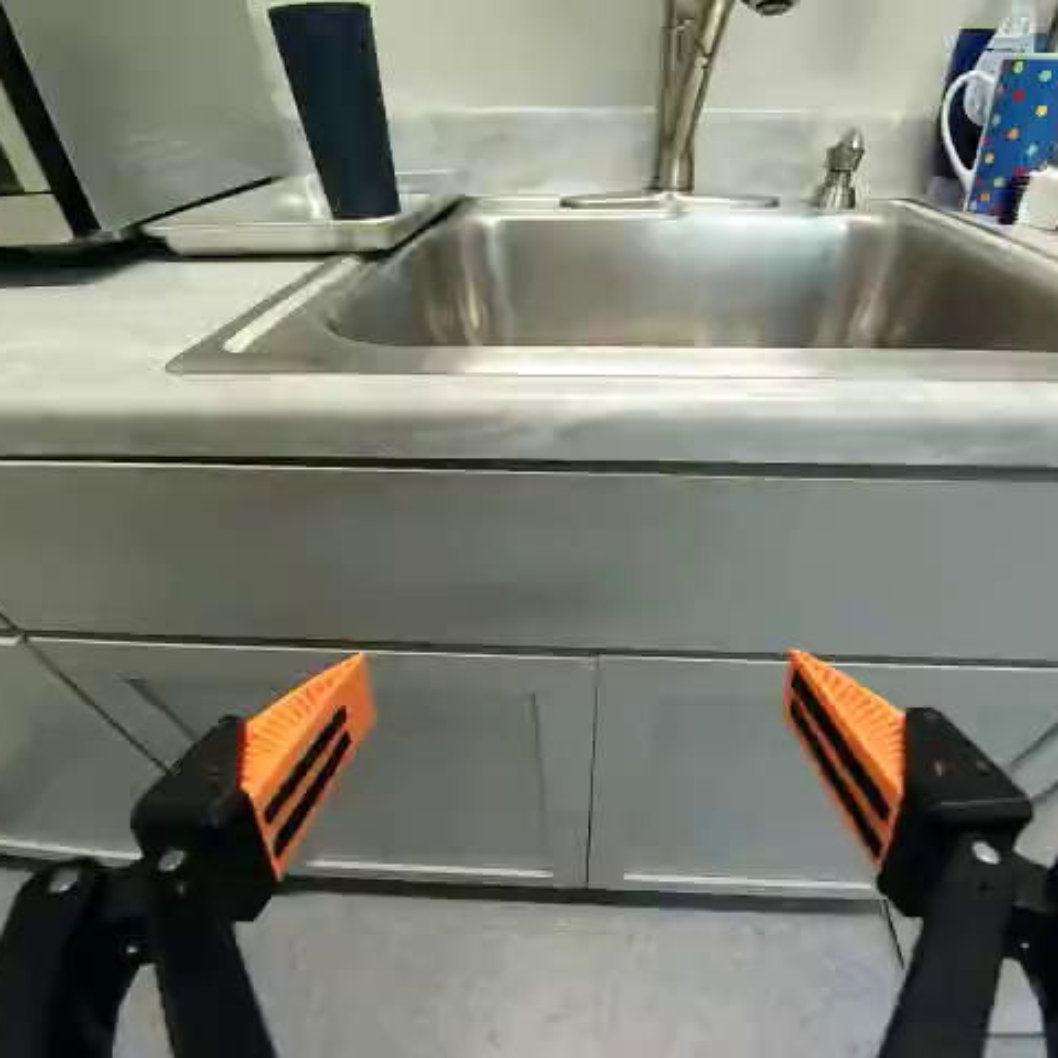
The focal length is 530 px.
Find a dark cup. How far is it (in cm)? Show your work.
Pixel: (325, 38)
Edges: (299, 117), (382, 103)
Size in pixels = sqrt((382 - 299)^2 + (117 - 103)^2) = 84 px
True size: about 7.3 cm
Distance from the camera = focal length * true size / size in pixels = 530 * 7.3 / 84 = 46.1 cm
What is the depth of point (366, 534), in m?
0.314
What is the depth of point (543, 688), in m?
0.429
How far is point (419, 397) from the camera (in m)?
0.262
